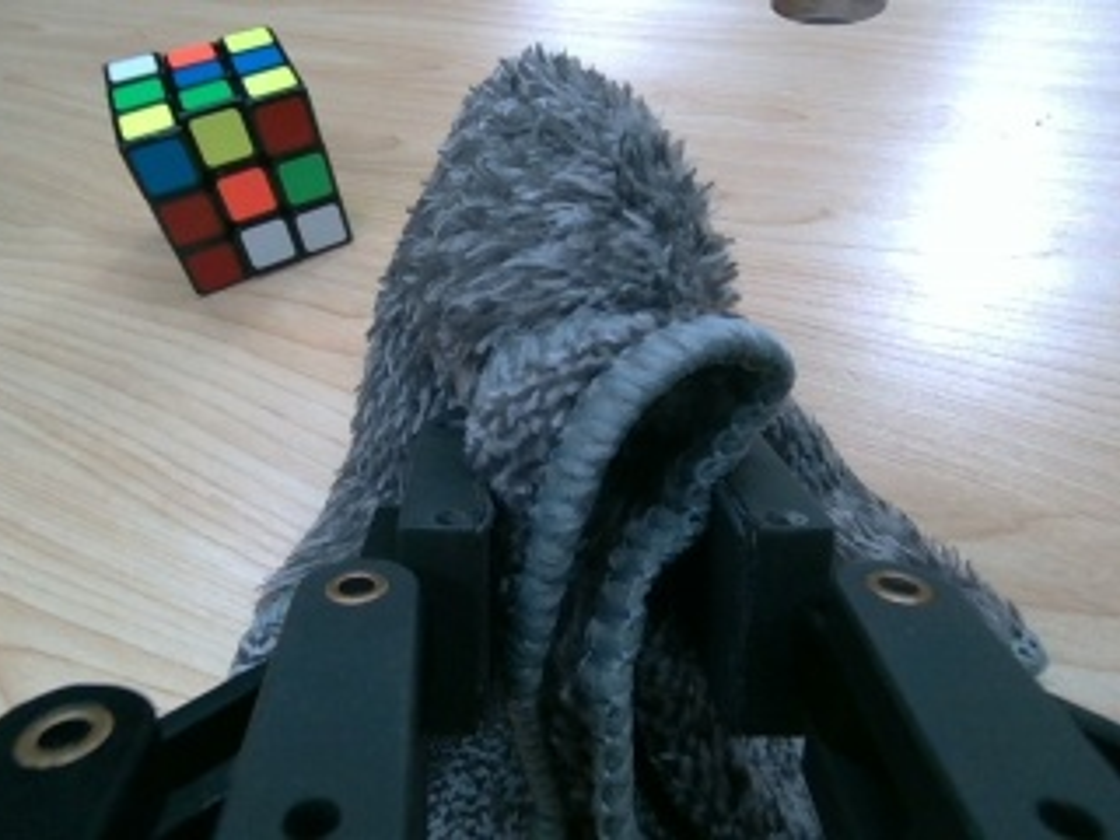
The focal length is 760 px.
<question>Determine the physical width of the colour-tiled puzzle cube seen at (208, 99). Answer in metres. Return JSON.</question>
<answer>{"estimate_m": 0.055}</answer>
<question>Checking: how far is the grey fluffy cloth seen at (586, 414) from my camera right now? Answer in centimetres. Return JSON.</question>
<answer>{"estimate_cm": 7.2}</answer>
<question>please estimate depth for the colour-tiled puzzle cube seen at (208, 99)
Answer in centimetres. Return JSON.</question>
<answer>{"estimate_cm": 22.1}</answer>
